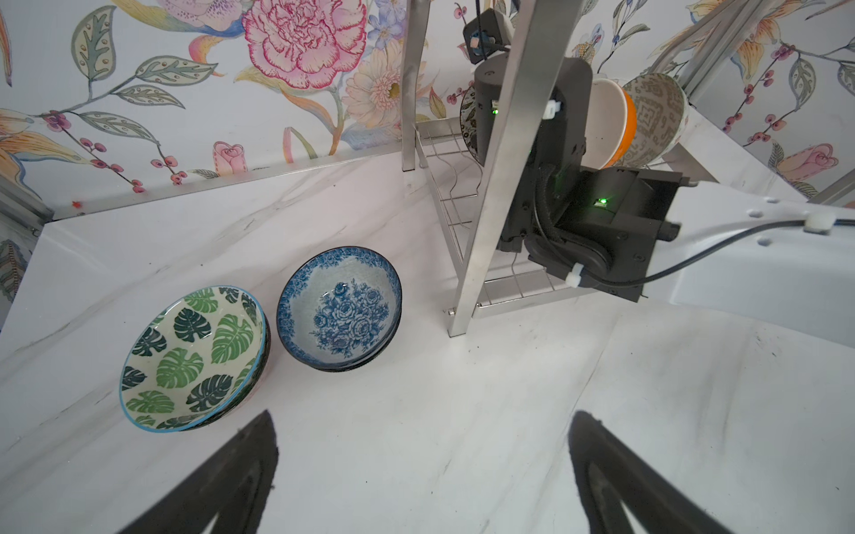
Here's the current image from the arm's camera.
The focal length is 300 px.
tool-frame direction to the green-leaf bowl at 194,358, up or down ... down
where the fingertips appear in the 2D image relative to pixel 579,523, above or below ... above
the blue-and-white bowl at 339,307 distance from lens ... 32.6 cm
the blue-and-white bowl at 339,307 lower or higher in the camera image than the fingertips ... higher
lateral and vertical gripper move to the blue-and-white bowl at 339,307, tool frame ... left: 9.1 cm, down: 10.2 cm
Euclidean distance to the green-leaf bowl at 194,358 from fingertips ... 31.1 cm
